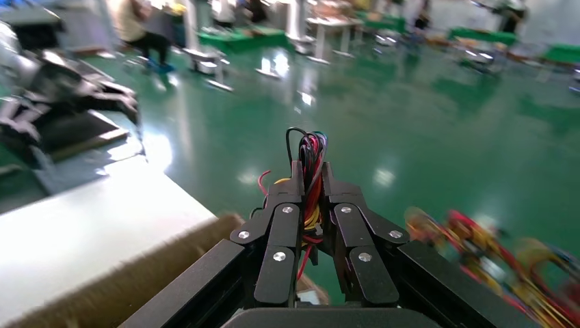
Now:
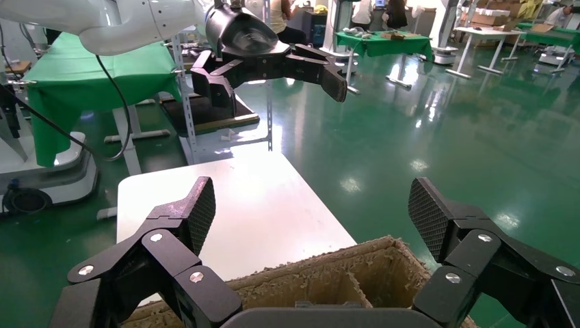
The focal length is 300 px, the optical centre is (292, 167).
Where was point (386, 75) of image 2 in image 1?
[258, 69]
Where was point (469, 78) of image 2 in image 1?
[328, 63]
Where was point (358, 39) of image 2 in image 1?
[220, 39]
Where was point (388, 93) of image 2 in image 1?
[261, 87]
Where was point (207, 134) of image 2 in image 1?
[69, 160]
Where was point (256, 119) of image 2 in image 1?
[123, 134]
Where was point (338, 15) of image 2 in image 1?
[197, 15]
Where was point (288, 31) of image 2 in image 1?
[148, 35]
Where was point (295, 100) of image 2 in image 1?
[173, 105]
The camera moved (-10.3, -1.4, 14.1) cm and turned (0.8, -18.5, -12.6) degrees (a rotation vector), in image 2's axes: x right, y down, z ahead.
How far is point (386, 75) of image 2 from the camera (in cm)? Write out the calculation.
In image 1: (258, 69)
Lens distortion: small
With the camera's turn undone = (258, 69) rotated by (-0.8, 18.5, 12.6) degrees = (378, 77)
Parallax in x = 378 - 386 = -8 px, too small to triangulate
Estimated depth ≈ 456.0 cm
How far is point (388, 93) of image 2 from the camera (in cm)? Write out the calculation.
In image 1: (261, 87)
Lens distortion: small
With the camera's turn undone = (261, 87) rotated by (-0.8, 18.5, 12.6) degrees = (377, 95)
Parallax in x = 377 - 388 = -11 px
Pixels from centre = 377 - 292 = 85 px
Depth = (focal length * move right - pixels from centre * move ahead) / parallax = (300 * (-10.3) - 85 * 14.1) / (-11) = (-3090 - 1198.5) / (-11) = -4288.5 / (-11) = 389.9 cm
